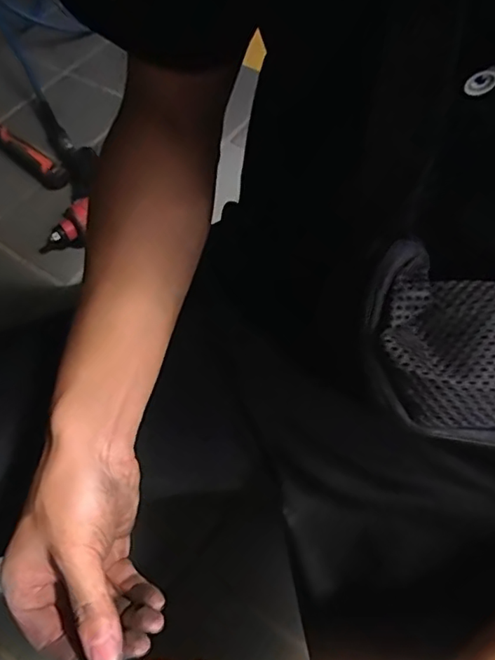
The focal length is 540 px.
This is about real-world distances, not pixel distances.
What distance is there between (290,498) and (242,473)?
5.3cm

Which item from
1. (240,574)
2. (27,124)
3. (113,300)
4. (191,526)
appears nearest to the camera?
(113,300)

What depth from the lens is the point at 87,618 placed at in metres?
0.25

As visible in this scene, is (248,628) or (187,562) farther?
(187,562)

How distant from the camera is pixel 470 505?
34.8 cm

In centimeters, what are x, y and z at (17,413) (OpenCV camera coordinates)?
(-16.2, 5.9, 36.8)

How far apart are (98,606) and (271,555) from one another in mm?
379

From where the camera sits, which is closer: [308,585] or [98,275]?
[98,275]

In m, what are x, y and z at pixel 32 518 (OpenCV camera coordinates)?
(-0.113, 0.099, 0.268)

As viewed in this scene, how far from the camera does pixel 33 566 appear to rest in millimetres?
265

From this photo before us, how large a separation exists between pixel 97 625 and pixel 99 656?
0.01 meters

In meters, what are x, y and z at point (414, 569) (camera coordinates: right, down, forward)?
(0.109, 0.157, 0.345)

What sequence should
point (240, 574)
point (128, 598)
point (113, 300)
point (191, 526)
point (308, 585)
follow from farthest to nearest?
point (191, 526) > point (240, 574) > point (308, 585) > point (113, 300) > point (128, 598)

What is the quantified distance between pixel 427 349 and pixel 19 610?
0.24m

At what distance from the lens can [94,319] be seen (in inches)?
12.39

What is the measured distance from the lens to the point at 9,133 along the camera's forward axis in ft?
3.24

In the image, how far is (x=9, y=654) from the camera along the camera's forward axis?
21.91 inches

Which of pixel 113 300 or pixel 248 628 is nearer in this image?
pixel 113 300

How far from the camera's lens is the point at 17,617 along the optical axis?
0.874ft

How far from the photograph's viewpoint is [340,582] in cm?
36.2

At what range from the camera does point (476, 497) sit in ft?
1.15

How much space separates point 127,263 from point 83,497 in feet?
0.46

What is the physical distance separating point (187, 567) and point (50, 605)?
1.223 feet
